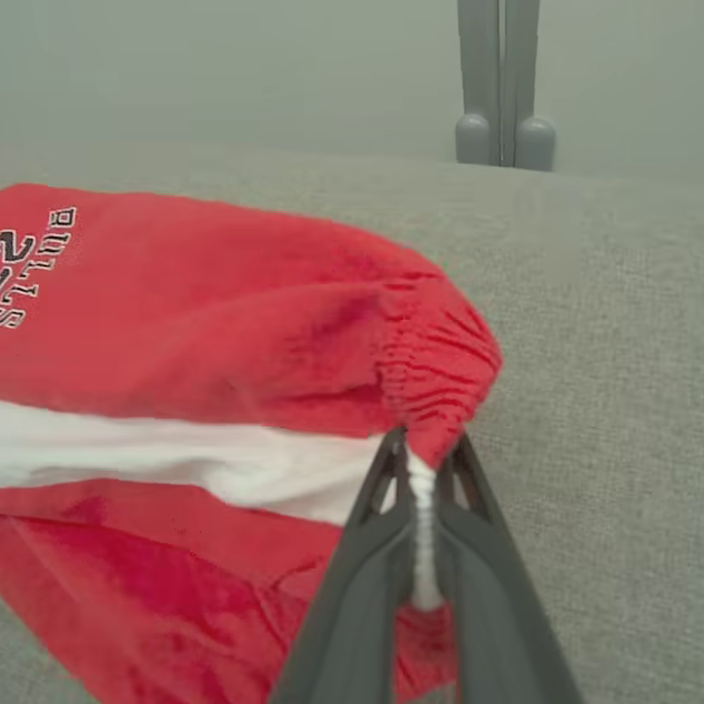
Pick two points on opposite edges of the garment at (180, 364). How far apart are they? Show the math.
True span ~ 15.5 cm
Edges: (14, 609), (283, 214)
Apparent span = sqrt((283 - 14)**2 + (609 - 214)**2) = 478 px
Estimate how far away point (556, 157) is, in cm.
58.8
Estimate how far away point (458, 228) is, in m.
0.29
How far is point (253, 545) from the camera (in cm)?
14.5
